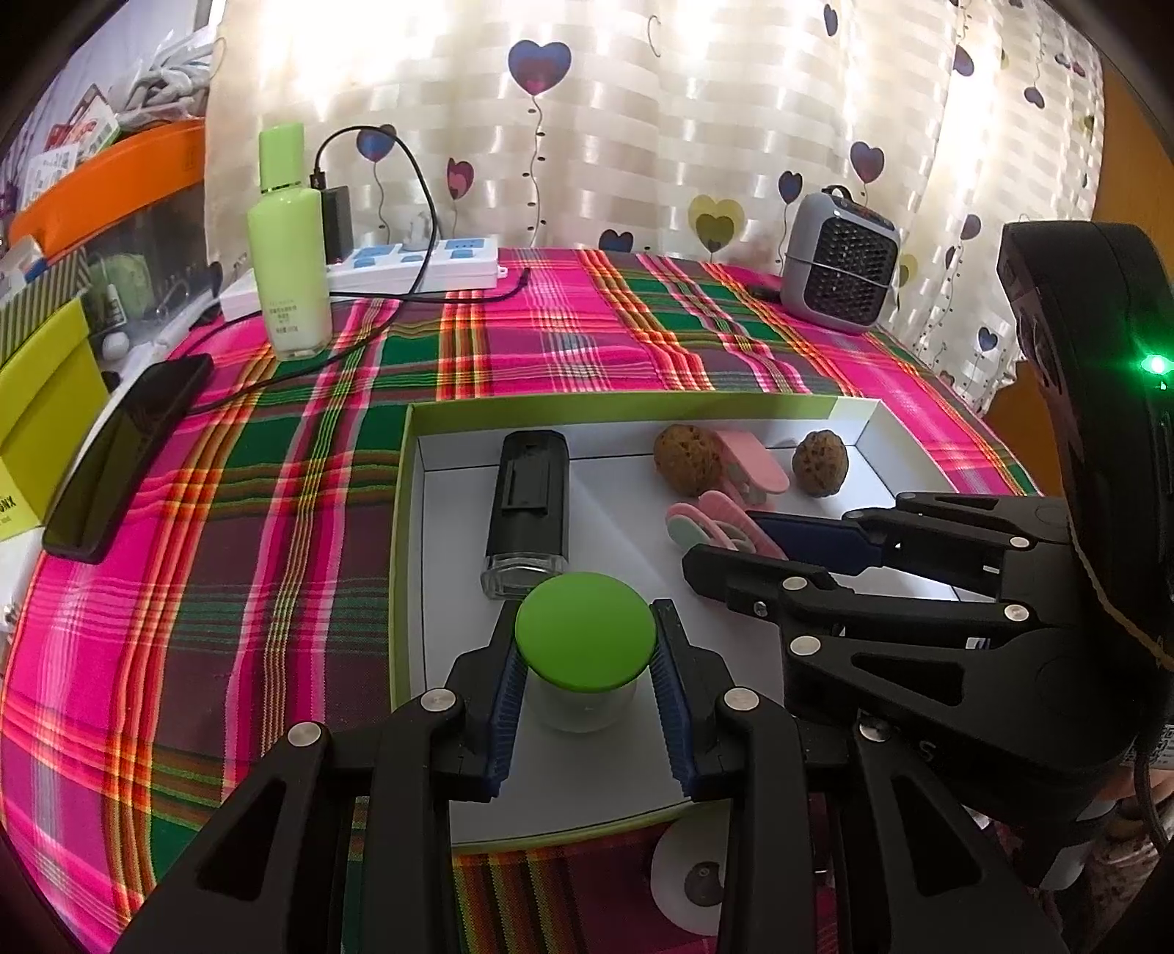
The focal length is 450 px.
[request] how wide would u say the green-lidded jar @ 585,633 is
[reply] 31 millimeters.
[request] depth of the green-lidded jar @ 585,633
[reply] 101 millimeters.
